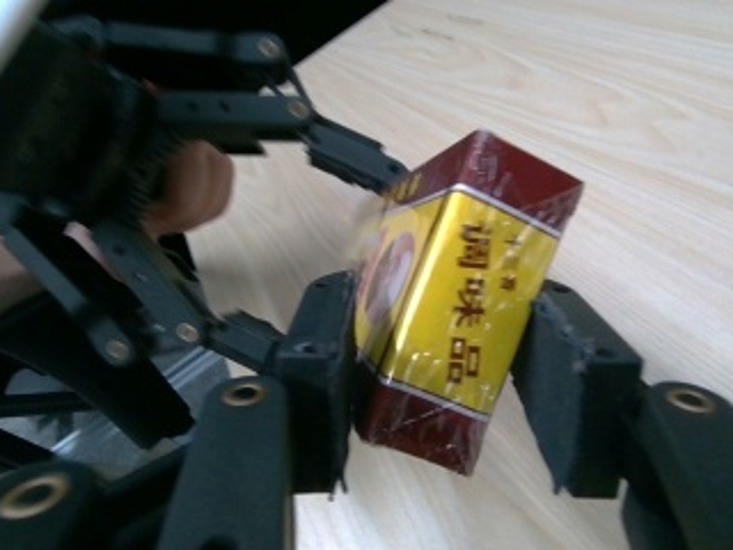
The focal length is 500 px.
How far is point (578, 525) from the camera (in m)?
0.151
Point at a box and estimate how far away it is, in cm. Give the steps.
Location: (479, 211)
Endpoints: (386, 445), (505, 143)
Size in the image = √((505 − 386)² + (445 − 143)²) = 325 px
Physical size ≈ 5.6 cm
Depth = focal length × physical size / size in the image = 500 × 5.6 / 325 = 8.6 cm
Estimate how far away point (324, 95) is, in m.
0.440
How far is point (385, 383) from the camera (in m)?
0.087
